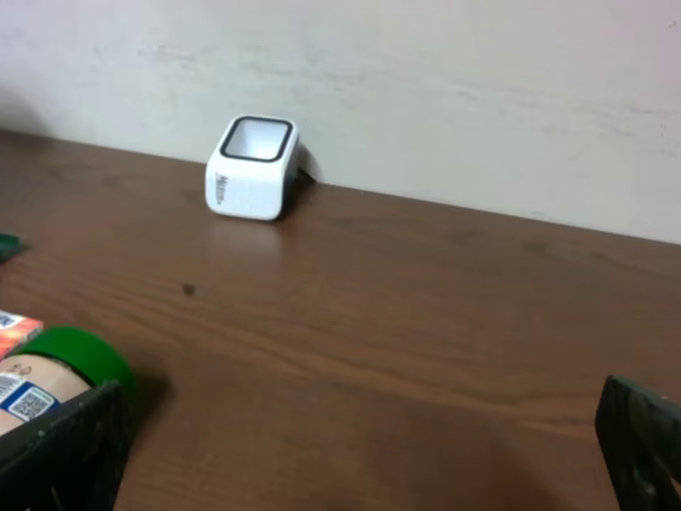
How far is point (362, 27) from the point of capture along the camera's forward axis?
51.9 centimetres

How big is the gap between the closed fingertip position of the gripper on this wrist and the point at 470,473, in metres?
0.21

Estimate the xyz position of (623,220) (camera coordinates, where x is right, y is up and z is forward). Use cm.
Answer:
(34.5, 4.2, 54.3)

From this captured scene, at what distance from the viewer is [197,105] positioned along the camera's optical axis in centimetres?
62.0

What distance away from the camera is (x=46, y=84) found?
66.7 centimetres

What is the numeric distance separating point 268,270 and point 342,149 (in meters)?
0.23

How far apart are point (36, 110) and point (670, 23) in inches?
32.20

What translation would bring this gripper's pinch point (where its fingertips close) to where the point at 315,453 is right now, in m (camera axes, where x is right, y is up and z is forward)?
(-0.018, -0.083, 0.179)

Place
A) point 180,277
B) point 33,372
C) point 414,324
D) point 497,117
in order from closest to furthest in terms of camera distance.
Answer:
point 33,372 < point 414,324 < point 180,277 < point 497,117

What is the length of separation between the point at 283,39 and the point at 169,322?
36.7 centimetres

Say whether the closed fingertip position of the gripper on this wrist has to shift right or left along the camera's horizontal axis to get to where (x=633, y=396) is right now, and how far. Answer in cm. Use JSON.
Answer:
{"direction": "right", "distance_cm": 4.8}

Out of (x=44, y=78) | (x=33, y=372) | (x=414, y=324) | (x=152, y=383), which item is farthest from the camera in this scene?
(x=44, y=78)

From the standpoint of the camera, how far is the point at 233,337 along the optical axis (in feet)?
1.17

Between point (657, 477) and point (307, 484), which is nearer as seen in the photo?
point (657, 477)

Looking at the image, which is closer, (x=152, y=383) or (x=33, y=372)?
(x=33, y=372)

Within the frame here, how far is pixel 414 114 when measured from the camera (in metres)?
0.55

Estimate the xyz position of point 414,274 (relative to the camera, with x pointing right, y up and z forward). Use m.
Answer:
(0.073, -0.019, 0.448)

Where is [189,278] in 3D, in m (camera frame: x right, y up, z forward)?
(-0.135, -0.021, 0.419)

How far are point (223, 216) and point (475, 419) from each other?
0.35 metres

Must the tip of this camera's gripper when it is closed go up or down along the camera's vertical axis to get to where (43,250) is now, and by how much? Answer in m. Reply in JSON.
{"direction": "up", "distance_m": 0.039}

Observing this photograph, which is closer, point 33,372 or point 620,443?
point 620,443

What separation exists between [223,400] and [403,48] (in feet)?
1.38

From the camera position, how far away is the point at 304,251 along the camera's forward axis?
1.543 ft

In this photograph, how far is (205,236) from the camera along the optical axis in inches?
19.16

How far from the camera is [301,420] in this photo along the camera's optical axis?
29.4 cm

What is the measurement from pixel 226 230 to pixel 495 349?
0.30 meters

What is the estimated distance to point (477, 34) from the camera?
49.1 centimetres
